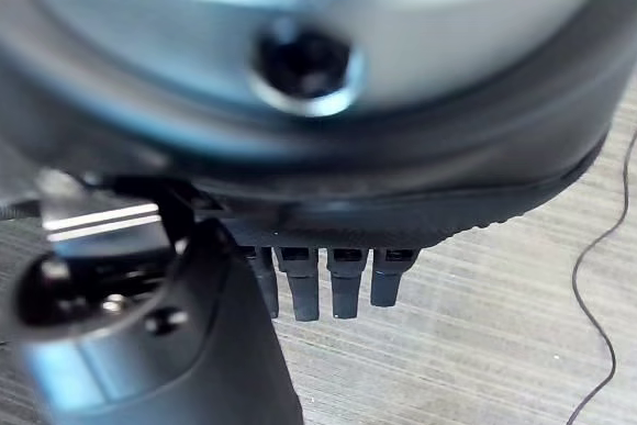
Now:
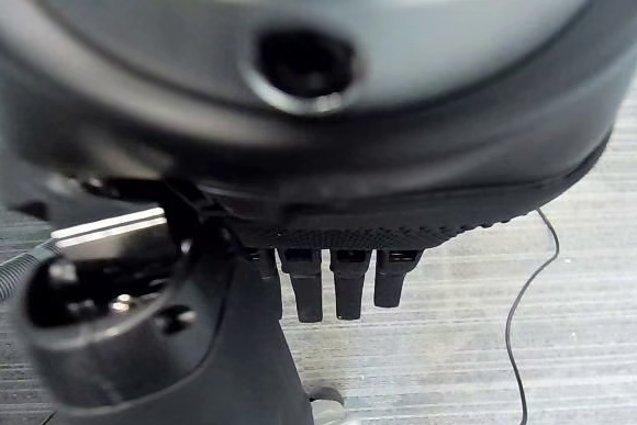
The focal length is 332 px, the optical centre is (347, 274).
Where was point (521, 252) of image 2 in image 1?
[510, 331]
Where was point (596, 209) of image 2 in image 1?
[603, 315]
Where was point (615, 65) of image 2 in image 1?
on the gripper
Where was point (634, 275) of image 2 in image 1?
[623, 395]
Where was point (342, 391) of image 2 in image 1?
hidden
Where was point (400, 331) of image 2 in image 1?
[365, 367]
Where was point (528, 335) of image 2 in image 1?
[491, 418]
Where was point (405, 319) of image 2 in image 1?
[374, 358]
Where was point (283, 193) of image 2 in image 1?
on the gripper
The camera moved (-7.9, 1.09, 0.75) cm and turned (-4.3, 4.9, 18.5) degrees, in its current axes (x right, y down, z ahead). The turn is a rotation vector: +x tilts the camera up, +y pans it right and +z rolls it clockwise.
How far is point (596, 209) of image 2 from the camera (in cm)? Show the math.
Same point in image 1: (603, 315)
Lens distortion: small
Without the rotation = (603, 315) rotated by (4.3, -4.9, -18.5) degrees = (557, 215)
Parallax in x = 557 − 596 = -39 px
Pixels from centre = 557 − 347 = 210 px
Depth = (focal length × move right − pixels from centre × move ahead) ÷ parallax = (332 × (-7.9) − 210 × 0.75) ÷ (-39) = (-2622.8 − 157.5) ÷ (-39) = -2780.3 ÷ (-39) = 71.3 cm
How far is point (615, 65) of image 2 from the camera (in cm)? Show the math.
Same point in image 1: it moves with the camera, so can't triangulate
Estimated depth ≈ 5.8 cm
